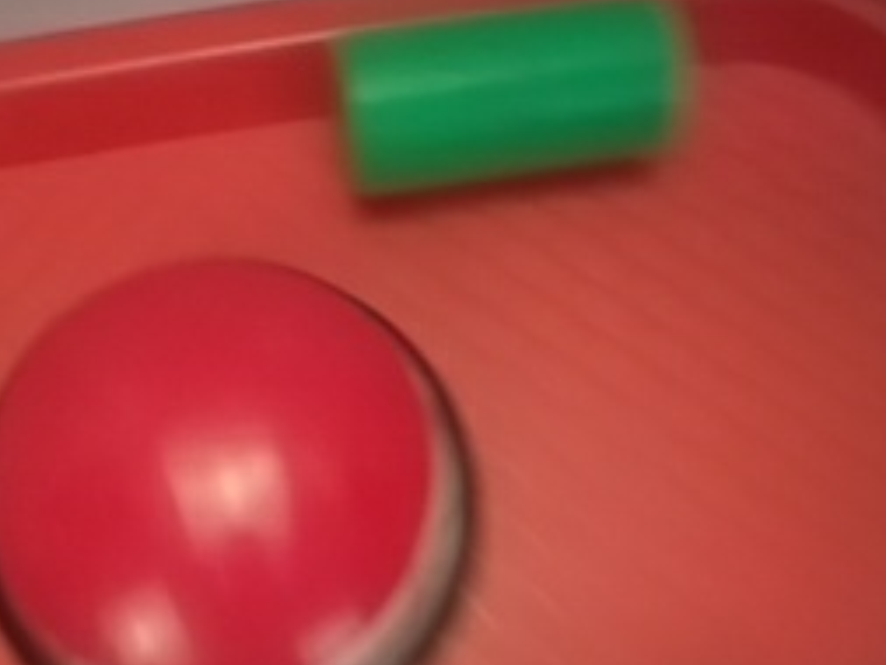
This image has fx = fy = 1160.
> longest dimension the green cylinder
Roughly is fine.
6 cm
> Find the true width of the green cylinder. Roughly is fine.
3 cm
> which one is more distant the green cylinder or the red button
the green cylinder
